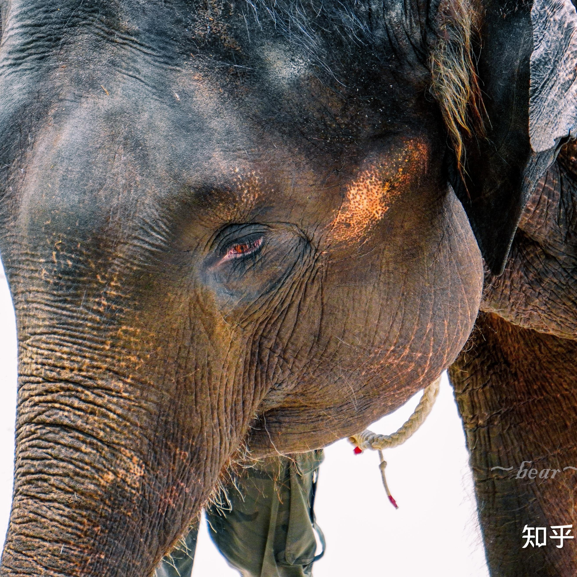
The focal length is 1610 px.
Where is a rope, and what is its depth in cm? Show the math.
Pixel: (400, 433)
Endpoints: (379, 454), (441, 374)
Apparent size = sqrt((441 - 379)**2 + (454 - 374)**2) = 101 px
Real size ~ 14.0 cm
Distance = focal length * real size / apparent size = 1610 * 14.0 / 101 = 223.2 cm
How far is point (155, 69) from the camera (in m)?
1.507
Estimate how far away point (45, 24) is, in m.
1.528
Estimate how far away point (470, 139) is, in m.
1.627
